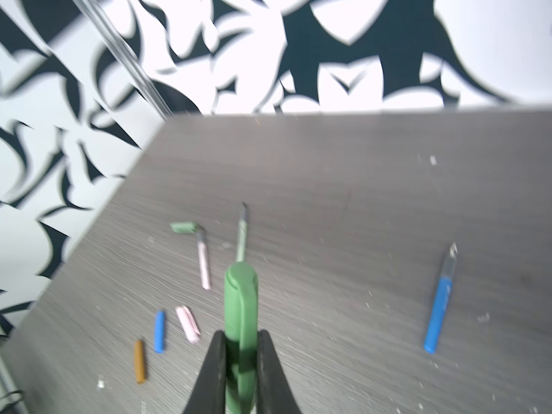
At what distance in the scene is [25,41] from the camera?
43.7 centimetres

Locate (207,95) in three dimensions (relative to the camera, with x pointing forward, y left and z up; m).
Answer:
(0.656, 0.203, 0.304)

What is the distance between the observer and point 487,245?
323mm

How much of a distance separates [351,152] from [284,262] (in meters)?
0.230

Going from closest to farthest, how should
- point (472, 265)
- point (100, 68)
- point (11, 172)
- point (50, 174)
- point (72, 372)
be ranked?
point (472, 265)
point (72, 372)
point (11, 172)
point (50, 174)
point (100, 68)

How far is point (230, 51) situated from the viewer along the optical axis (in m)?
0.529

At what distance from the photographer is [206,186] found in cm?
50.9

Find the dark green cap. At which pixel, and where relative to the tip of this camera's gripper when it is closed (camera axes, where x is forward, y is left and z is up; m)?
(241, 297), offset (-0.015, -0.004, 0.023)

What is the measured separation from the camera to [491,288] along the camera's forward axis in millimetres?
299

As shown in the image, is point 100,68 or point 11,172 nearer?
point 11,172

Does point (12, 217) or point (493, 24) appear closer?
point (493, 24)

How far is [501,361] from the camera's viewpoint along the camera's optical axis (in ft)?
0.874

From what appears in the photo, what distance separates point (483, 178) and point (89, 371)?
0.677 metres

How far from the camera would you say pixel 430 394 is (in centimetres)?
26.3

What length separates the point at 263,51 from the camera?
50.6cm

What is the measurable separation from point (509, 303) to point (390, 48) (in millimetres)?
383

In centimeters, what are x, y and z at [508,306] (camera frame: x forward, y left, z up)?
(28.8, -24.3, -10.0)

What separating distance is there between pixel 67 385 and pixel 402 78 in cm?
78.8
